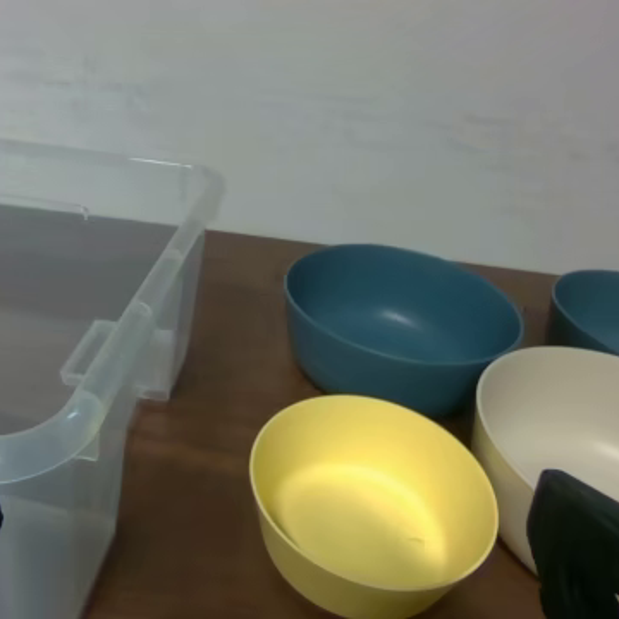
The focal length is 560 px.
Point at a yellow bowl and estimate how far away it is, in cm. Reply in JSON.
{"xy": [372, 490], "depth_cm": 31.4}
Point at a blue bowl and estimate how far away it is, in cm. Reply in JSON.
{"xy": [403, 324], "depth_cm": 47.5}
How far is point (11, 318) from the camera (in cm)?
43.3
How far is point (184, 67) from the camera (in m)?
0.537
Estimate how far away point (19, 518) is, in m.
0.181
